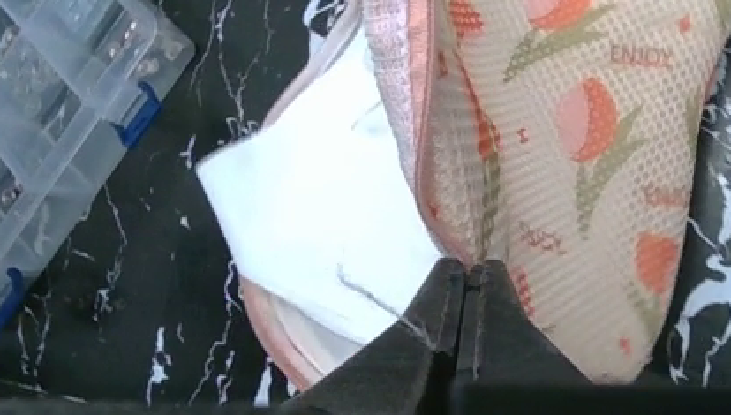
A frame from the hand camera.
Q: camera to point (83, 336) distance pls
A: 42.3cm
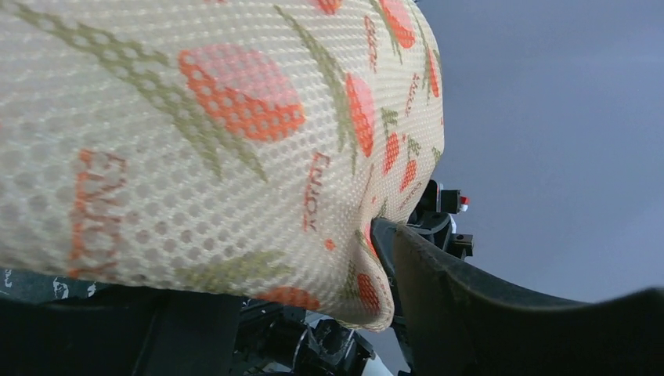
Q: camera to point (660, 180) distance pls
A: 55.1cm
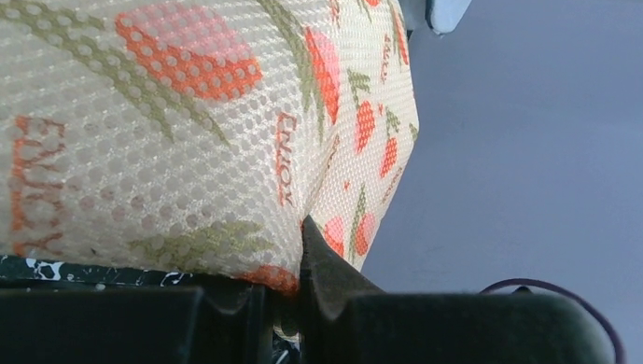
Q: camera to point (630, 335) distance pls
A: 62.4cm
